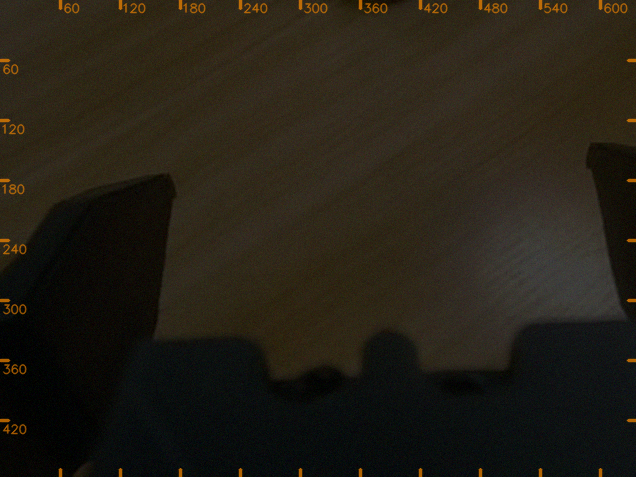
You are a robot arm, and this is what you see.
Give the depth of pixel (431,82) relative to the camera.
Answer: Roughly 30.7 centimetres.
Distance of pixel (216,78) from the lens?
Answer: Roughly 30.9 centimetres.
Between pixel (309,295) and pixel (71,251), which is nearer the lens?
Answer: Pixel (71,251).
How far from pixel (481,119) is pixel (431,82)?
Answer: Roughly 3.4 centimetres.
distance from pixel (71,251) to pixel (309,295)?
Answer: Roughly 19.9 centimetres.
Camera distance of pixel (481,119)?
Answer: Roughly 30.3 centimetres.
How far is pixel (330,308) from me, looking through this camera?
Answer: Roughly 28.4 centimetres.
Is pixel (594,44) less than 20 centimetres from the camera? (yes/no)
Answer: No.
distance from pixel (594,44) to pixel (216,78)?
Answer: Roughly 21.7 centimetres.
